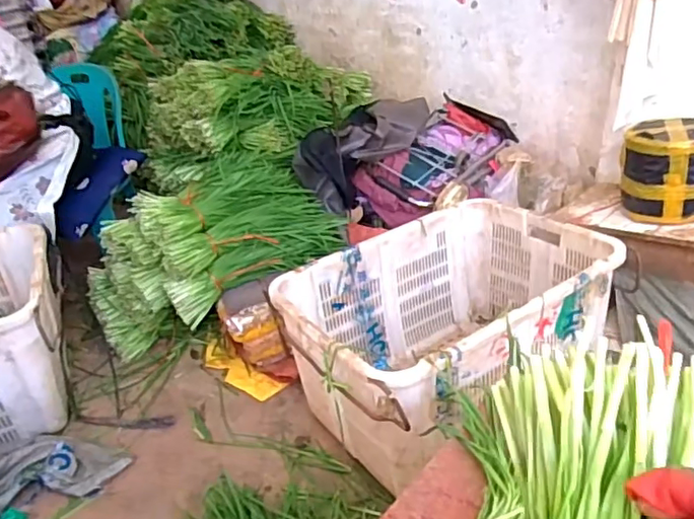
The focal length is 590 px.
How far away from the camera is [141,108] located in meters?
2.324

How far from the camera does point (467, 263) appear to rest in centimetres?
165.9

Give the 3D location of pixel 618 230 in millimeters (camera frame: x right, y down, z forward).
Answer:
(700, -75, 1527)

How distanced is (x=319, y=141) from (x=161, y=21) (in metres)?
1.114

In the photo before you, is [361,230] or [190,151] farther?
[190,151]

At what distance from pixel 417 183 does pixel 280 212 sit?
1.553ft

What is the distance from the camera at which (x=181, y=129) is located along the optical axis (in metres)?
1.983

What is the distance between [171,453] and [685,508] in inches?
49.29

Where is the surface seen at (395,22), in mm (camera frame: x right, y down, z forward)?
(189, -928, 2319)

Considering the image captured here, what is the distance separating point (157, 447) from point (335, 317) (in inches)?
19.78

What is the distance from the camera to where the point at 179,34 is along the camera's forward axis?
92.06 inches

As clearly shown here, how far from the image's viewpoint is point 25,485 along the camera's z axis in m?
1.249

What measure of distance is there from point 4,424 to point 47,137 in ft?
2.623

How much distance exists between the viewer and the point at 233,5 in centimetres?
257.9

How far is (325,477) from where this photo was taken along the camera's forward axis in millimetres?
1281

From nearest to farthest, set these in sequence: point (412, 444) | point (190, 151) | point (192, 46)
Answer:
point (412, 444)
point (190, 151)
point (192, 46)

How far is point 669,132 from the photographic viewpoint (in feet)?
4.811

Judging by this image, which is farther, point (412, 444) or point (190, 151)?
point (190, 151)

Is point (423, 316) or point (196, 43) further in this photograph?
point (196, 43)

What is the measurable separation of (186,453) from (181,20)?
5.822 feet

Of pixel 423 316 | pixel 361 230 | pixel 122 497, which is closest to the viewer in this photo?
pixel 122 497

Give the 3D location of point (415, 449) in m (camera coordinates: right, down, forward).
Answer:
(0.125, 0.347, 1.080)

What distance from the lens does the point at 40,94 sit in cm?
167.1
